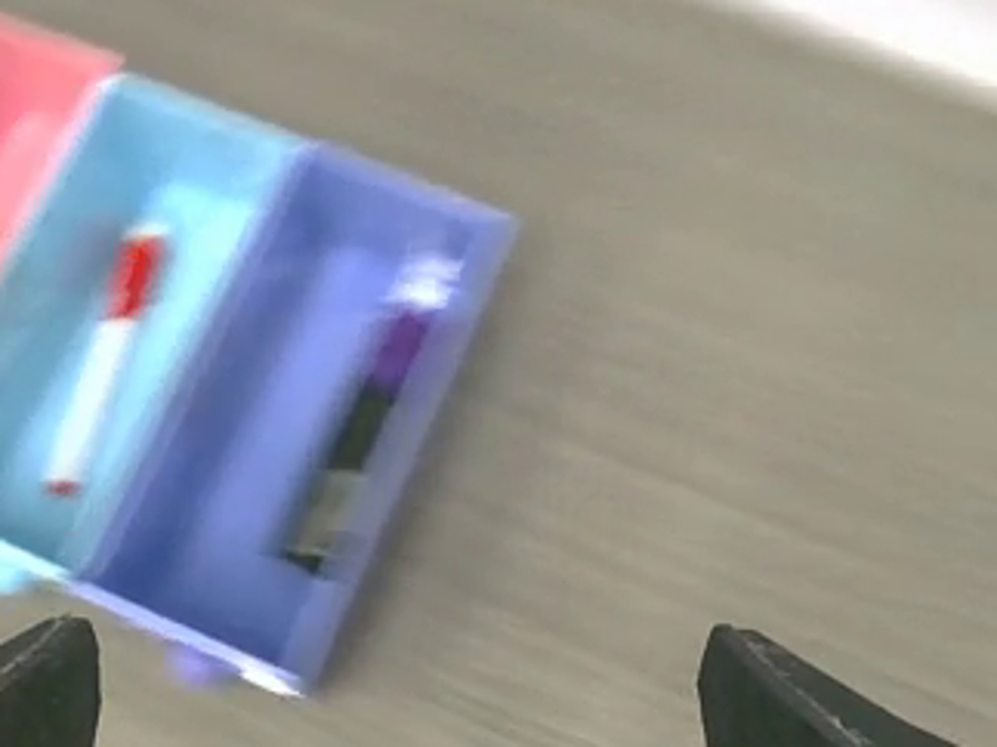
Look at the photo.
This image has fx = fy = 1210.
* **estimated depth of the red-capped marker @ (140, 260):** 0.461 m
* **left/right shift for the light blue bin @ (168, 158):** 0.093 m left
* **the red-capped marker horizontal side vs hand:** left
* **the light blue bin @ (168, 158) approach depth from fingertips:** 0.315 m
